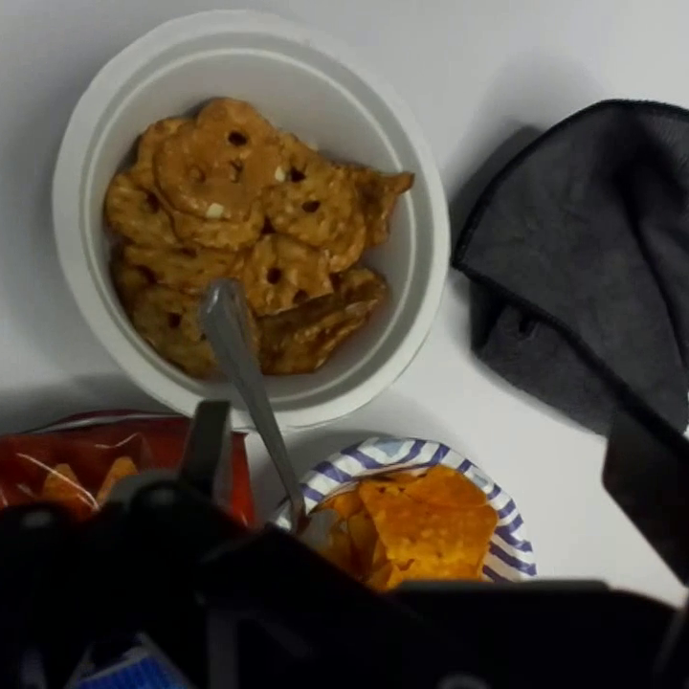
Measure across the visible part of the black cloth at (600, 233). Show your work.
Actual size ≈ 15.0 cm
Endpoints: (551, 405), (638, 101)
Size in pixels = √((638 - 551)² + (405 - 101)²) = 316 px
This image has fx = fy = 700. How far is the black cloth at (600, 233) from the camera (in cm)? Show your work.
Depth = focal length × actual size / size in pixels = 700 × 15.0 / 316 = 33.2 cm
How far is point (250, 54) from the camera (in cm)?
26.4
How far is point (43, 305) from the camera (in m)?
0.277
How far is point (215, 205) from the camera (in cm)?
26.9
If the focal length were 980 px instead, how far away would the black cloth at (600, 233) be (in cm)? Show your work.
Depth = focal length × actual size / size in pixels = 980 × 15.0 / 316 = 46.5 cm
